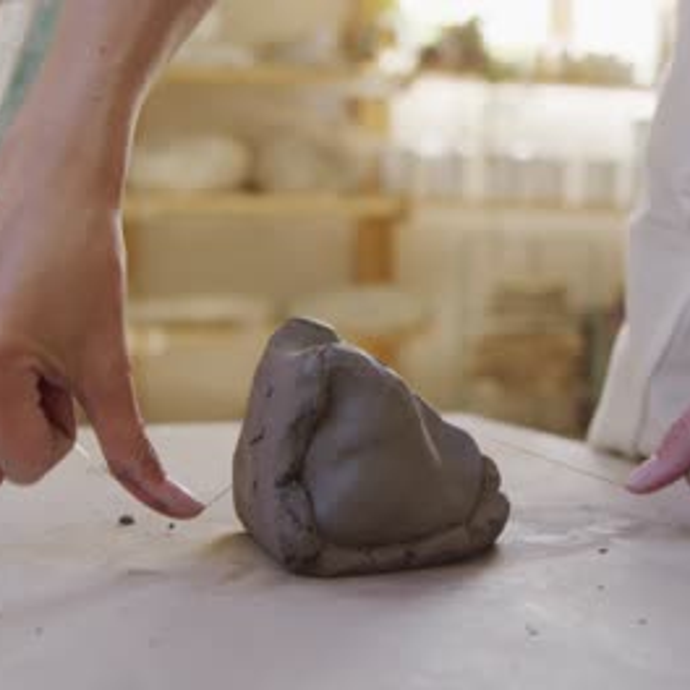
The width across the lump of grey clay @ (356, 466) works out to 14.0 centimetres.
